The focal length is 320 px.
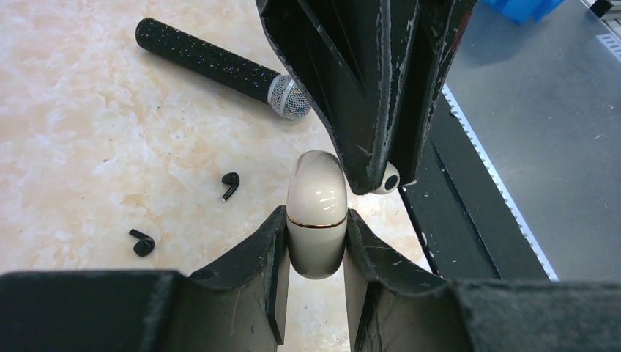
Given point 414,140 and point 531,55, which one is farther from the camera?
point 531,55

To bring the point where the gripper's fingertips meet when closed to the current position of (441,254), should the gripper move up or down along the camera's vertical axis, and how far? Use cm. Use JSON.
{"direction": "down", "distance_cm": 6.3}

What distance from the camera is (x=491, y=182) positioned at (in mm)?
378

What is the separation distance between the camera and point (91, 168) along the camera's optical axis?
0.32 metres

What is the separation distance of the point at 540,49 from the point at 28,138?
71.8 centimetres

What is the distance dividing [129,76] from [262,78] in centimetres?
16.9

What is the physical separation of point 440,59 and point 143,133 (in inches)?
13.41

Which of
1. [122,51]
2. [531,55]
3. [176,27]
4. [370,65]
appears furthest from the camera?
[531,55]

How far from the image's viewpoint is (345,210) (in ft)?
0.37

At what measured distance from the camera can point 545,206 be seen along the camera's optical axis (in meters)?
0.37

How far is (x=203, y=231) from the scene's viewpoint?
0.31 meters

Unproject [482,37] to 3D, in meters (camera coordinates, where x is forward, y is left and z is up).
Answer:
(0.511, -0.273, 0.226)

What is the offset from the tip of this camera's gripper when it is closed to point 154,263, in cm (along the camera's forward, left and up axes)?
(14.1, 14.8, -6.1)

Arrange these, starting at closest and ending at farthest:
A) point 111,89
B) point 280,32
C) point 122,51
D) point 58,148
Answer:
point 280,32, point 58,148, point 111,89, point 122,51

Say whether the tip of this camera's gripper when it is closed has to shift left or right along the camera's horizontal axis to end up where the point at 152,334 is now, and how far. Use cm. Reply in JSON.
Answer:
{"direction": "left", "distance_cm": 1.7}

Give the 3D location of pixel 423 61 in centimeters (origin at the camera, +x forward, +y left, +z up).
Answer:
(10.1, -3.5, 3.7)

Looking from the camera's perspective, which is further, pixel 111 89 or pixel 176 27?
pixel 176 27

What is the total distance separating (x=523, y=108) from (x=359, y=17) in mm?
452

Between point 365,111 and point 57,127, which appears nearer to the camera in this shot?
point 365,111

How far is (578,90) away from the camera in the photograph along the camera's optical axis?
479 millimetres

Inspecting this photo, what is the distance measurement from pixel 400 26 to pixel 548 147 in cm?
43.7

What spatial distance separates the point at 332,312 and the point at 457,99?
32.8 cm

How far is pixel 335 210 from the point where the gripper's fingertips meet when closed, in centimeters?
4.2

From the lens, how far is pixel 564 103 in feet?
1.52

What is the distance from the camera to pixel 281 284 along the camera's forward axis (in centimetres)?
10.8

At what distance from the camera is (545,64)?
19.62 inches

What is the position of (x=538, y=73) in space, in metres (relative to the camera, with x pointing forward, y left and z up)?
(0.486, -0.346, 0.159)
